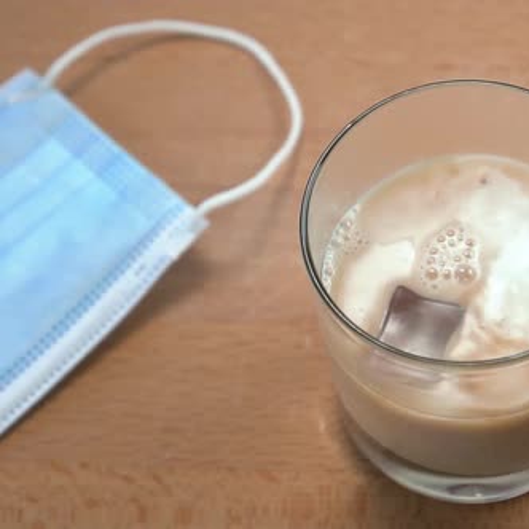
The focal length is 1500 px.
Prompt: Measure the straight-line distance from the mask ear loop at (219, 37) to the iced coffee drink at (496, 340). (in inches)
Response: 7.4

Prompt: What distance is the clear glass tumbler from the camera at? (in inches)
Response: 15.9

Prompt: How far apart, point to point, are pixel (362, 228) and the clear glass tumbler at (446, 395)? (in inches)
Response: 3.4

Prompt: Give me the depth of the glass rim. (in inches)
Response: 15.6

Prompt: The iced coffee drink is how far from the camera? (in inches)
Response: 17.0

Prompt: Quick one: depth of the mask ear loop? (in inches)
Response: 21.7

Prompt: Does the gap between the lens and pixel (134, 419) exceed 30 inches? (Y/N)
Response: N.

